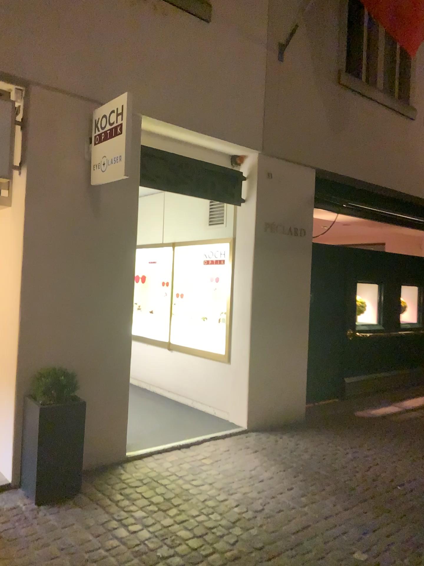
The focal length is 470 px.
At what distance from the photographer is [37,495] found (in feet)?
11.0

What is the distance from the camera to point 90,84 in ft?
12.8

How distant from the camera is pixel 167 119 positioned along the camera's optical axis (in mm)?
4395

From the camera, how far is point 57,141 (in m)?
3.76

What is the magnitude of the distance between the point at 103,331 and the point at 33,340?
611 mm

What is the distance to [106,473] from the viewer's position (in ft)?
12.9

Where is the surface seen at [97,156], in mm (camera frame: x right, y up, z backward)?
(-870, 914, -3602)

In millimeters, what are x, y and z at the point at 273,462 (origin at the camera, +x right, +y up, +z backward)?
(573, -1690, -4309)

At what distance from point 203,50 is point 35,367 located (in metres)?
3.38

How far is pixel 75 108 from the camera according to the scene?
3855 mm

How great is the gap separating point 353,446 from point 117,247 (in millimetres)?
3068

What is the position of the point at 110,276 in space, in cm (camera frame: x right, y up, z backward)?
(-88, 0, -411)

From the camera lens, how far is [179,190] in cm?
480

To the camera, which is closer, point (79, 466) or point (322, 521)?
point (322, 521)

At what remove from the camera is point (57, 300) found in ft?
12.5

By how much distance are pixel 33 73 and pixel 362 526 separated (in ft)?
13.4

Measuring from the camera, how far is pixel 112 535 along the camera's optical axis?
3.02m

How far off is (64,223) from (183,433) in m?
2.42

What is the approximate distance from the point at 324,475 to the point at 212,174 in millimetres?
3079

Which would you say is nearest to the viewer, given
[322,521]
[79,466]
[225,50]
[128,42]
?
[322,521]

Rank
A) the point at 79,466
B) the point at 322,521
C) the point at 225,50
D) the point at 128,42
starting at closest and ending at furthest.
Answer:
1. the point at 322,521
2. the point at 79,466
3. the point at 128,42
4. the point at 225,50

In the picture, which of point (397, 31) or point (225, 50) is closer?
point (397, 31)
